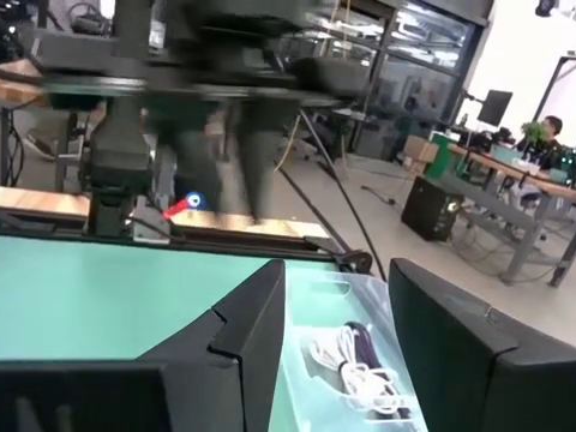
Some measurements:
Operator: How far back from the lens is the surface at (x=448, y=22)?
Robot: approximately 464 cm
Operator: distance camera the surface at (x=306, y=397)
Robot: approximately 38 cm
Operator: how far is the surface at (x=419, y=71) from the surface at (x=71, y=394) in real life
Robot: approximately 538 cm
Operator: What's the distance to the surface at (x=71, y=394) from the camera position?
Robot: approximately 3 cm
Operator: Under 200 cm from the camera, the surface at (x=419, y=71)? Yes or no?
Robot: no
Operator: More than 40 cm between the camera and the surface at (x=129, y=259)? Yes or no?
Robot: yes
